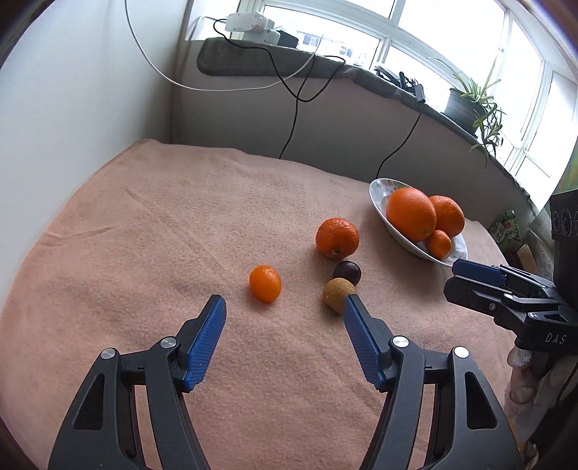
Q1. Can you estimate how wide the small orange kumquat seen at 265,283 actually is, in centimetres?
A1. For the small orange kumquat seen at 265,283, the width is 2.4 cm.

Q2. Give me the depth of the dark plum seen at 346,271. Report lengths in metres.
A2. The dark plum seen at 346,271 has a depth from the camera of 0.184 m.

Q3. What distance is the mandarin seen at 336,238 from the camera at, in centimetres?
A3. The mandarin seen at 336,238 sits 19.1 cm from the camera.

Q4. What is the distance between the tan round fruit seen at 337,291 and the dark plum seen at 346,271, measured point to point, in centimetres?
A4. distance from the tan round fruit seen at 337,291 to the dark plum seen at 346,271 is roughly 2.8 cm

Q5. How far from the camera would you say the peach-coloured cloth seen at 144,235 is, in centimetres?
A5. Looking through the camera, the peach-coloured cloth seen at 144,235 is about 17.4 cm away.

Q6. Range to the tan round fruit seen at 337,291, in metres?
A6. The tan round fruit seen at 337,291 appears at a camera distance of 0.162 m.

